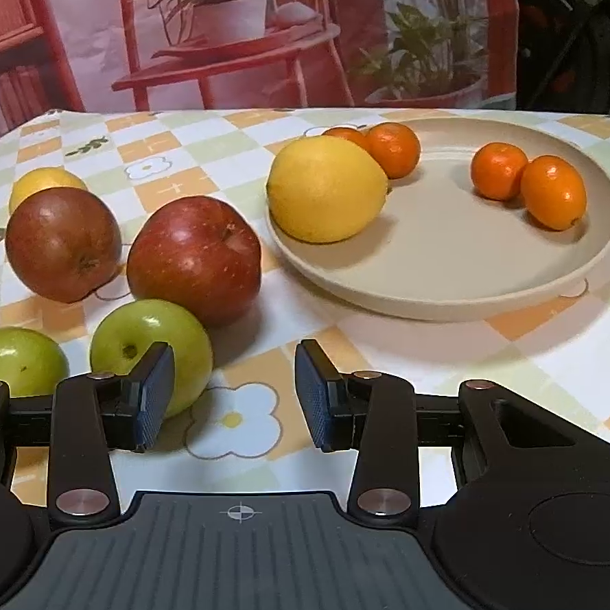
[request] Can you estimate how wide the lemon at x=324, y=187 actually is in cm? Format: JSON
[reply] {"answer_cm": 6.3}
[request] From where the camera stands, is the exercise bike at x=591, y=51 or the green apple at x=134, y=326 closer? Format: JSON
[reply] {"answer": "green apple"}
[request] What is the depth value of the lemon at x=324, y=187 in cm? Format: JSON
[reply] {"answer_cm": 24.8}
[request] distance camera the beige plate
Report lengths in cm. Format: JSON
[reply] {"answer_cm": 24.6}
